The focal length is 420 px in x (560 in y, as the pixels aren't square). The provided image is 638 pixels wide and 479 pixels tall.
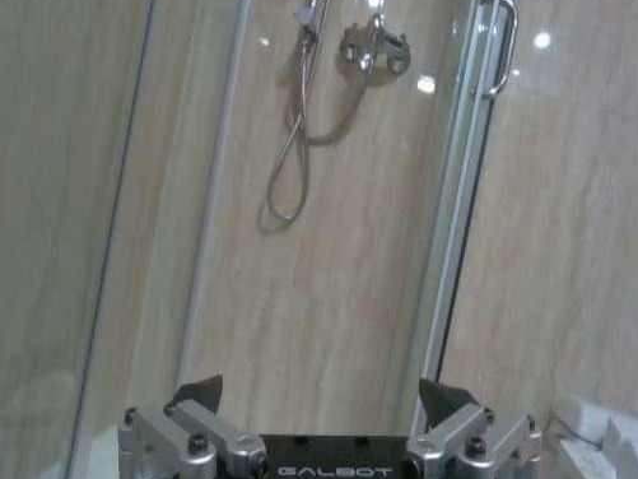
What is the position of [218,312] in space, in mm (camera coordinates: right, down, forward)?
(-322, 174, 1309)

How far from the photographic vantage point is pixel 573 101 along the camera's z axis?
49.37 inches

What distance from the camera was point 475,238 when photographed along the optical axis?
1.247 metres

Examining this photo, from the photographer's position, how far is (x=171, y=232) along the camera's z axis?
1.330 meters

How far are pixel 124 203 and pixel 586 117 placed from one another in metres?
1.283

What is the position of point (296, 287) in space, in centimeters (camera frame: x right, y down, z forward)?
(-7.2, 11.0, 129.0)

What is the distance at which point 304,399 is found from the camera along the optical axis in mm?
1273

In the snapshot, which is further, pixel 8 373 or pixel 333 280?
pixel 333 280

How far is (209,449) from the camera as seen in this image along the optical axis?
0.479 ft

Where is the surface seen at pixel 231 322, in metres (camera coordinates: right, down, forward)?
(-0.280, 0.198, 1.305)

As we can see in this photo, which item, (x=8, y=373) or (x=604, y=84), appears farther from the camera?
(x=604, y=84)

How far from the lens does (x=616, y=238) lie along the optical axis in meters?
1.229

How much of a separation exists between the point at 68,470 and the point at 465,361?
1.057 meters

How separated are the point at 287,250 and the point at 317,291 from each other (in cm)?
13.5

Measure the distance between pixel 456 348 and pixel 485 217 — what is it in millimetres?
306

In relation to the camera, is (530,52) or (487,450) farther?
(530,52)

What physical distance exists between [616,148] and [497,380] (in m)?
0.612

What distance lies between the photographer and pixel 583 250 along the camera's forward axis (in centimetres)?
123.5

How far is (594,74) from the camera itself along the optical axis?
1251 mm

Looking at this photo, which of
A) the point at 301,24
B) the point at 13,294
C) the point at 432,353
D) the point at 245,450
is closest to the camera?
the point at 245,450

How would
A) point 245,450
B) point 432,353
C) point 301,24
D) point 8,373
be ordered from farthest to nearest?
point 301,24
point 432,353
point 8,373
point 245,450

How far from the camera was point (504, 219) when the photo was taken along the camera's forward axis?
125.6 centimetres

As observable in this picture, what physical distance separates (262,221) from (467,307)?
65.5cm
